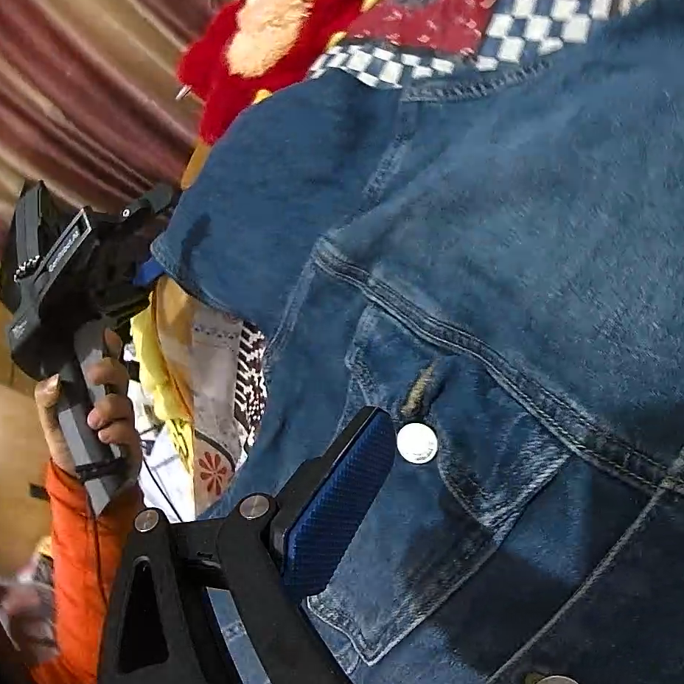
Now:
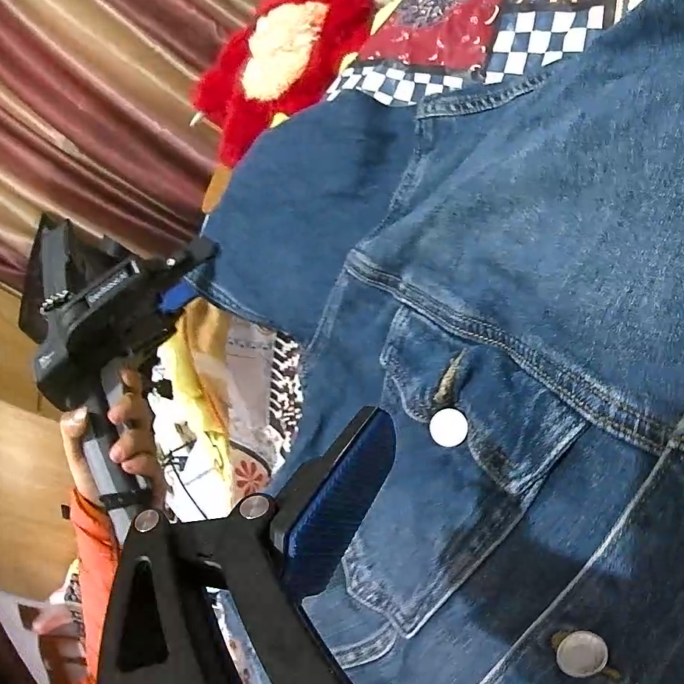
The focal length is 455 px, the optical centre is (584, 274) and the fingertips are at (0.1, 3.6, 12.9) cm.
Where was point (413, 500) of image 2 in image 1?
[380, 515]
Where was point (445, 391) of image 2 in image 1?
[414, 405]
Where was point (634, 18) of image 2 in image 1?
[646, 9]
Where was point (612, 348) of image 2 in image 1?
[603, 371]
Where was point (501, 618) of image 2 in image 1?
[472, 653]
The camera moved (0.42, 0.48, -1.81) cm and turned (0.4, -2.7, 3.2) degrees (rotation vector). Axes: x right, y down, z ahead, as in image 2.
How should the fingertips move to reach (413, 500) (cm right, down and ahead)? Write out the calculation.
In image 1: (380, 515)
Lens distortion: too large to triangulate
Estimated depth ≈ 17.5 cm
Right of the camera ≈ -7.7 cm
Down from the camera ≈ 10.1 cm
Offset = (right, down, depth) − fingertips = (-7.7, 10.1, 17.5) − (0.1, 3.6, 12.9) = (-7.8, 6.5, 4.6) cm
Between the fingers? no
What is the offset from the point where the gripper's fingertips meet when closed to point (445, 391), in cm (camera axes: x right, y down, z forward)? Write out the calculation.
In image 1: (414, 405)
Lens distortion: too large to triangulate
Estimated depth ≈ 18.6 cm
Right of the camera ≈ -6.0 cm
Down from the camera ≈ 5.1 cm
Offset = (right, down, depth) − fingertips = (-6.0, 5.1, 18.6) − (0.1, 3.6, 12.9) = (-6.1, 1.5, 5.7) cm
Between the fingers? no
